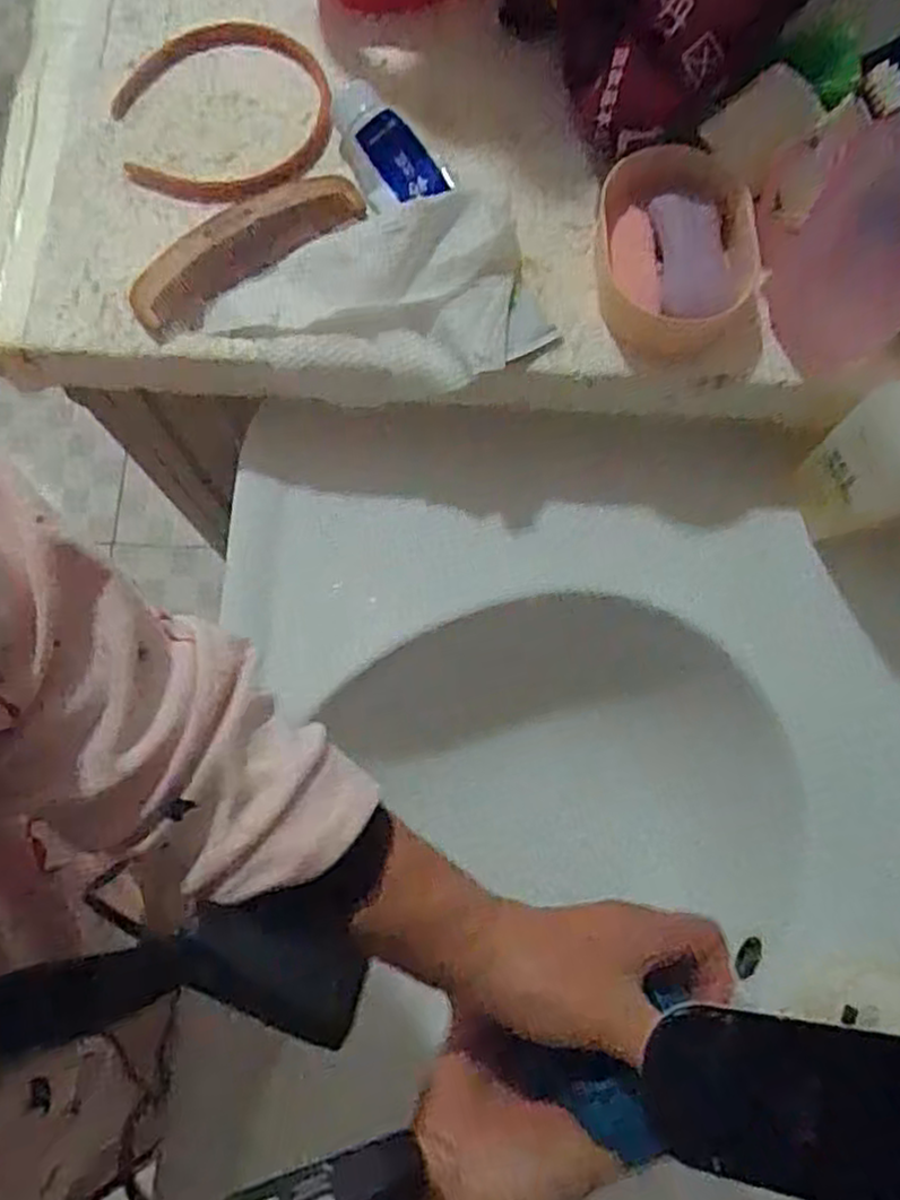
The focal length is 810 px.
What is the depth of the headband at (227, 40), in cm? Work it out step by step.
Endpoints: (110, 111), (331, 111)
True size ~ 14.1 cm
Apparent size = 331 - 110 = 221 px
Depth = focal length * true size / apparent size = 810 * 14.1 / 221 = 51.7 cm
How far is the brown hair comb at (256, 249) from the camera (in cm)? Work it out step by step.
Endpoints: (134, 317), (345, 178)
True size ~ 15.3 cm
Apparent size = sqrt((345 - 134)**2 + (317 - 178)**2) = 253 px
Depth = focal length * true size / apparent size = 810 * 15.3 / 253 = 49.0 cm
